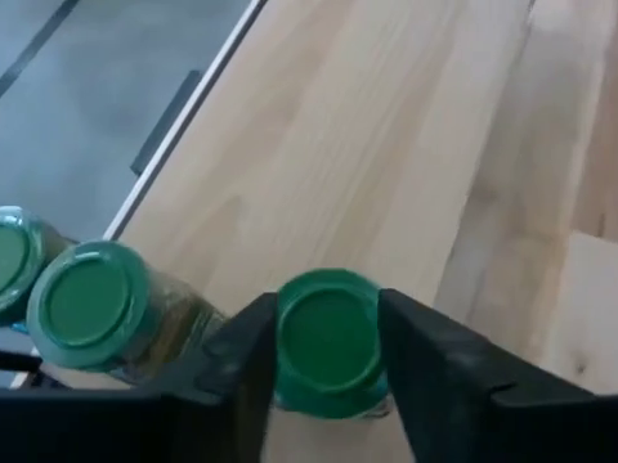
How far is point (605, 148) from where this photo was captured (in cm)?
31.5

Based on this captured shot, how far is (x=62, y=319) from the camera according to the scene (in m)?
0.14

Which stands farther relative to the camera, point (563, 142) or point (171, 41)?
point (171, 41)

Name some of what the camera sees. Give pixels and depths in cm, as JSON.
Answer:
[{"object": "green-lidded jar", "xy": [326, 337], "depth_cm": 10.9}]

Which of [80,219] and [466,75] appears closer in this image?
[466,75]

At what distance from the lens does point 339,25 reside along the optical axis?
0.34 metres

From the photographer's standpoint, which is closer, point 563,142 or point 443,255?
point 443,255

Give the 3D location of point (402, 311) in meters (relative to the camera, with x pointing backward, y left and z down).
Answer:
(-0.088, -0.019, 0.017)

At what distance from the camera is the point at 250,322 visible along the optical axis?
0.08 meters

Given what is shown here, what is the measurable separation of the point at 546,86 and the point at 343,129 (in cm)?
18.2

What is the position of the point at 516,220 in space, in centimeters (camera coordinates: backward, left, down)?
(-29.8, -14.5, -0.8)

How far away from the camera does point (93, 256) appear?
0.472 ft

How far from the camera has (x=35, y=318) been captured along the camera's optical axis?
0.14 metres

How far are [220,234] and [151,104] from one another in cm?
152.1

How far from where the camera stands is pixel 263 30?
1.123 feet

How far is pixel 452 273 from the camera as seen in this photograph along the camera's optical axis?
28.7 centimetres

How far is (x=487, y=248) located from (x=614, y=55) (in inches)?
8.21

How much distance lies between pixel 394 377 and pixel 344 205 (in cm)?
17.9
